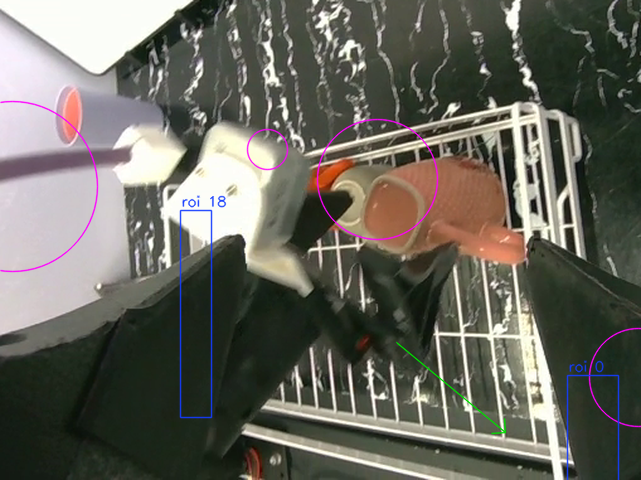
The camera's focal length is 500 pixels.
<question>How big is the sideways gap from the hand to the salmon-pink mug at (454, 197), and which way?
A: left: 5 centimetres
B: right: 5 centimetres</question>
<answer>B: right: 5 centimetres</answer>
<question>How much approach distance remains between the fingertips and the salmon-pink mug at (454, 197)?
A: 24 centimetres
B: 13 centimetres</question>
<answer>B: 13 centimetres</answer>
